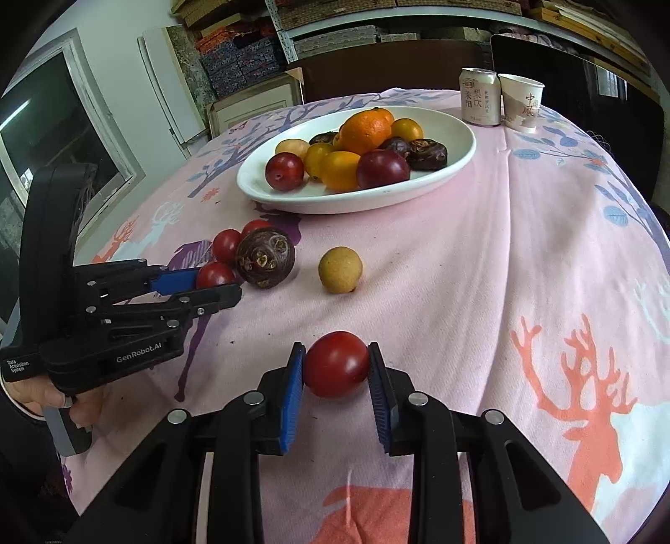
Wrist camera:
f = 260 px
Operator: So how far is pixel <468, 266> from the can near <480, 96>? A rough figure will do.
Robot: Around 30 cm.
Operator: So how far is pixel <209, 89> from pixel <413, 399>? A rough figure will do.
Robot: Around 184 cm.
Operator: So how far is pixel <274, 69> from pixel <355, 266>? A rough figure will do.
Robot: Around 145 cm.
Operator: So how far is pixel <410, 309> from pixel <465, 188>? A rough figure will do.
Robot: Around 14 cm.
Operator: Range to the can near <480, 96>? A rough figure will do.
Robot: Around 25 cm.
